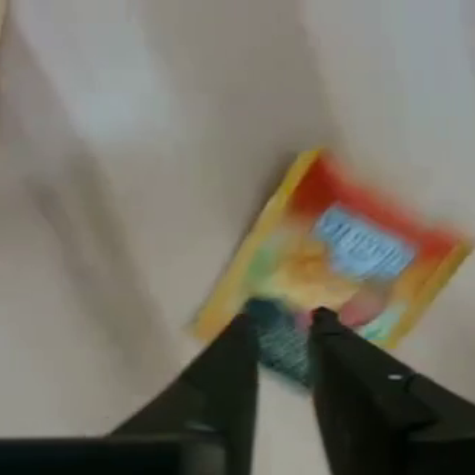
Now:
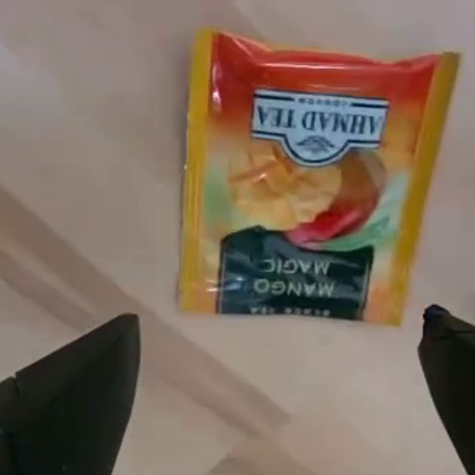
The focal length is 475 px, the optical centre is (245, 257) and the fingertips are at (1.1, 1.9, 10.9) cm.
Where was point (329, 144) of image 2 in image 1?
[364, 261]
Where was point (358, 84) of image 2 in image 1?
[401, 232]
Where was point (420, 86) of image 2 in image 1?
[442, 251]
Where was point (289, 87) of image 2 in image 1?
[353, 213]
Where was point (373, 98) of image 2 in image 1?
[408, 245]
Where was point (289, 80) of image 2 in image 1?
[355, 208]
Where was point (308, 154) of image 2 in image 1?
[345, 262]
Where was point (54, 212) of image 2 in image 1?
[131, 219]
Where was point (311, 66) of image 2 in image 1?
[375, 206]
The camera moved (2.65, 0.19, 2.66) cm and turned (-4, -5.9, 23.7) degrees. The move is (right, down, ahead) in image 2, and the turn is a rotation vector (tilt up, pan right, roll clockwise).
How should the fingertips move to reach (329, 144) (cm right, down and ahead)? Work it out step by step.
Match in image 1: (364, 261)
Lens distortion: small
Corrected for the turn = (364, 261) rotated by (4, 5.9, -23.7) degrees = (401, 168)
Shift in x = 401 - 329 = 72 px
Pixels from centre = 401 - 245 = 156 px
Depth = (focal length * move right - pixels from centre * move ahead) / shift = (475 * 2.65 - 156 * 2.66) / 72 = (1258.75 - 414.96) / 72 = 843.79 / 72 = 11.7 cm
Right of the camera = (x - centre x) * depth / focal length = (329 - 245) * 11.7 / 475 = 2.1 cm
Down from the camera = (y - centre y) * depth / focal length = (144 - 257) * 11.7 / 475 = -2.8 cm
Offset = (right, down, depth) - fingertips = (2.1, -2.8, 11.7) - (1.1, 1.9, 10.9) = (1.0, -4.7, 0.8) cm
Between the fingers? no
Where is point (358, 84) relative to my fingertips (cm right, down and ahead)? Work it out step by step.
Match in image 1: (401, 232)
Lens distortion: small
Corrected for the turn = (401, 232) rotated by (4, 5.9, -23.7) degrees = (426, 124)
Shift in x = 426 - 358 = 68 px
Pixels from centre = 426 - 245 = 181 px
Depth = (focal length * move right - pixels from centre * move ahead) / shift = (475 * 2.65 - 181 * 2.66) / 68 = (1258.75 - 481.46) / 68 = 777.29 / 68 = 11.4 cm
Right of the camera = (x - centre x) * depth / focal length = (358 - 245) * 11.4 / 475 = 2.7 cm
Down from the camera = (y - centre y) * depth / focal length = (84 - 257) * 11.4 / 475 = -4.2 cm
Offset = (right, down, depth) - fingertips = (2.7, -4.2, 11.4) - (1.1, 1.9, 10.9) = (1.6, -6.1, 0.5) cm
Between the fingers? no
